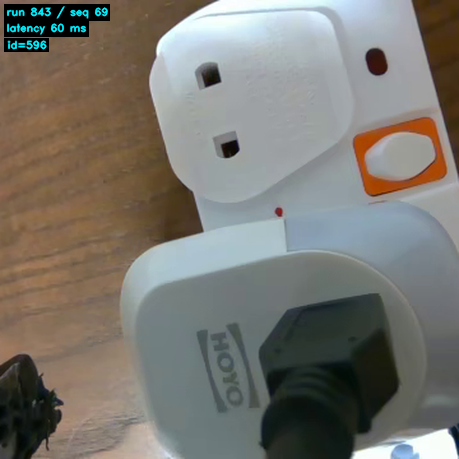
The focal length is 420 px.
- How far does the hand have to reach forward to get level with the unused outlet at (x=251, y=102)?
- About 3.7cm
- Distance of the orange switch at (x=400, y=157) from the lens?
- About 10.1cm
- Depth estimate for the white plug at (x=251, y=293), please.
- About 7.5cm
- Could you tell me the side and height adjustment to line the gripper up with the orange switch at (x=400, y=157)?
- Right 4.4cm; up 4.5cm
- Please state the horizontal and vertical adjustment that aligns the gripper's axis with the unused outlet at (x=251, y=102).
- Right 0.8cm; up 5.6cm
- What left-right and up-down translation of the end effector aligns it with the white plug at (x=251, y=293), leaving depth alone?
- Right 0.6cm; up 2.9cm
